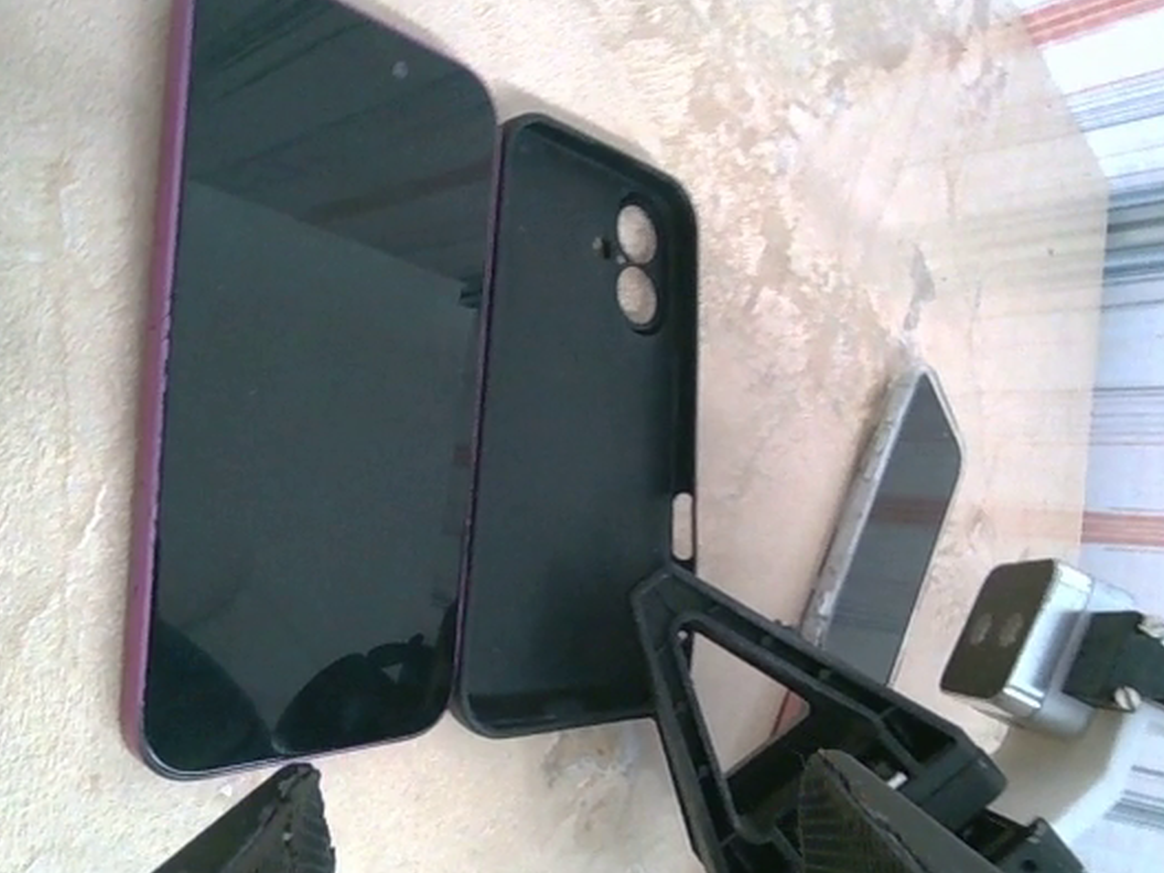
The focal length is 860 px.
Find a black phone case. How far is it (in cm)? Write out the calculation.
Location: (585, 461)
Edges: (561, 728), (612, 148)
Span in pixels = √((612 - 561)² + (728 - 148)²) = 582 px
True span ≈ 15.4 cm
Depth = focal length × true span / span in pixels = 860 × 15.4 / 582 = 22.8 cm
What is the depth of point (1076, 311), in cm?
62.7
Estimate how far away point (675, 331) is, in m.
0.257
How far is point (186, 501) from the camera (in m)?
0.150
